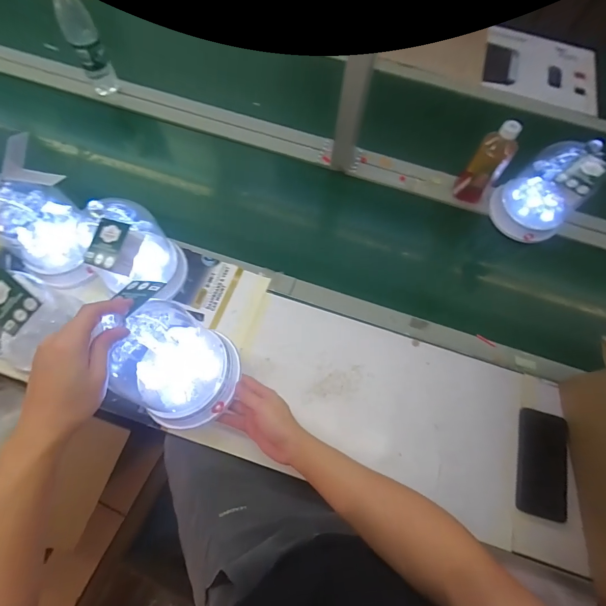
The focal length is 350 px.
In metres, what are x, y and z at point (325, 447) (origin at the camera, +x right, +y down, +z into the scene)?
(0.028, 0.183, 0.438)

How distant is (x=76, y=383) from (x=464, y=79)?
1.203m

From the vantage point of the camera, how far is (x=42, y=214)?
2.043ft

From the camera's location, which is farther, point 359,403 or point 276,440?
point 359,403

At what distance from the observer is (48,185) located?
56.4 centimetres

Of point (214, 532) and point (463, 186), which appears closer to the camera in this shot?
point (214, 532)

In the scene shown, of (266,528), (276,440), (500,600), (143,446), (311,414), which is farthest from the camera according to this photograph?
(143,446)

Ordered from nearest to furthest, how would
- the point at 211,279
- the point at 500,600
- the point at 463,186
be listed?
the point at 500,600 < the point at 211,279 < the point at 463,186

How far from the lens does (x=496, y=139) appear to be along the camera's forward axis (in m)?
0.666

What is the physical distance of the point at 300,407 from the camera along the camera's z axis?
608 mm

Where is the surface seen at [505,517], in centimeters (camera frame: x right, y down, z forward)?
(33.0, 34.9, 56.6)

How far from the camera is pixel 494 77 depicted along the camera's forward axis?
3.283 feet

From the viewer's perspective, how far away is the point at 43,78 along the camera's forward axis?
959 mm

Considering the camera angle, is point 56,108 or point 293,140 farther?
point 56,108

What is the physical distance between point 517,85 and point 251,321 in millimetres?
1039

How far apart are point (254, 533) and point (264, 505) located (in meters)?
0.040

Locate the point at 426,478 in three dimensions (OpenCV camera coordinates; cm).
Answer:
(20.7, 29.4, 58.2)

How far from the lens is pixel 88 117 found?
3.336 ft

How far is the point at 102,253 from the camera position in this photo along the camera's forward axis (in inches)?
19.17

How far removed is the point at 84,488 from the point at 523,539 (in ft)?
2.804

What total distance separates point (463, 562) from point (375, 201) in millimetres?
785

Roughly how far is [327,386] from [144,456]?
680 mm

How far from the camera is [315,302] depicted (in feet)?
2.293
